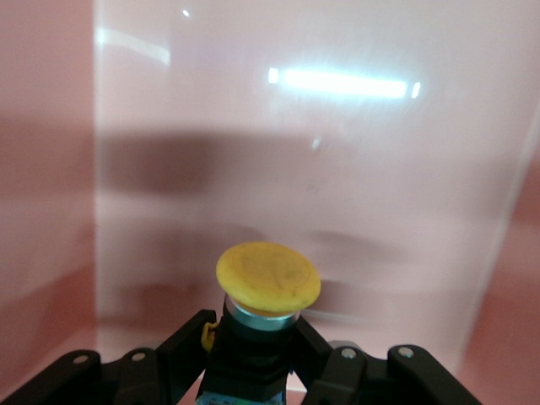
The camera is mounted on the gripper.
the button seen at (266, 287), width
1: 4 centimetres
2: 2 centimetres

1: 4 centimetres

